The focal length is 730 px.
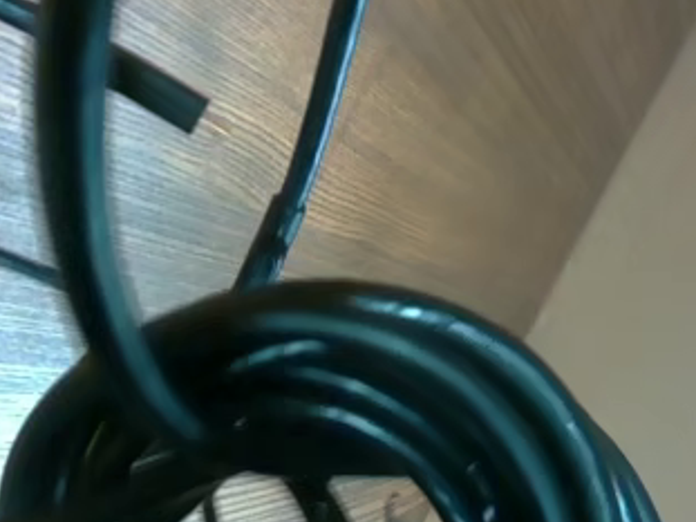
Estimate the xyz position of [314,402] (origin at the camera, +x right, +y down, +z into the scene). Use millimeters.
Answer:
(-5, 20, 100)

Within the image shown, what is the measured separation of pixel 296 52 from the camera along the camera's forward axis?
317 mm

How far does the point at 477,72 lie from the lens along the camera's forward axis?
1.455ft

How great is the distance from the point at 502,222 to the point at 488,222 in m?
0.025

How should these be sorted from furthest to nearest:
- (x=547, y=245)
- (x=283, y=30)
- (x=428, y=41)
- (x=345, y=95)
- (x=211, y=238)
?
(x=547, y=245) > (x=428, y=41) > (x=345, y=95) > (x=211, y=238) > (x=283, y=30)

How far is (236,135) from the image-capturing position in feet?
1.020

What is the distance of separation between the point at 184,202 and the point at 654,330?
1.856 feet

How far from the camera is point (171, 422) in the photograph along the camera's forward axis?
0.308 ft

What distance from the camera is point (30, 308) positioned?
268 mm

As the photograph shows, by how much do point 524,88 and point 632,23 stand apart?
6.50 inches

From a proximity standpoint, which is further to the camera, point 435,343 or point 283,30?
point 283,30

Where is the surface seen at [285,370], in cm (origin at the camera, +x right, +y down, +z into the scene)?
(-0.8, 1.5, 9.8)

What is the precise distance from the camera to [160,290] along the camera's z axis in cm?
31.6

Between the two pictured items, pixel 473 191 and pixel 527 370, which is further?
pixel 473 191

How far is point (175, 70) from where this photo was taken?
0.272 metres

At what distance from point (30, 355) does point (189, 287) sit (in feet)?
0.252

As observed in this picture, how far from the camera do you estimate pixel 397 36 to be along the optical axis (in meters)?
0.367

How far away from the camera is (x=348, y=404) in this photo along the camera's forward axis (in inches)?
3.96

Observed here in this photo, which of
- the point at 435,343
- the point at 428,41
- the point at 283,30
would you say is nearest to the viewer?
the point at 435,343

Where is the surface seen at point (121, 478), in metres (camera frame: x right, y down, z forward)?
(-0.033, 0.031, 0.103)

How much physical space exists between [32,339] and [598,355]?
60.3 cm

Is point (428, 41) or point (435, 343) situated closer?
point (435, 343)

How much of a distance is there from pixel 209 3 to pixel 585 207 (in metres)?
0.537
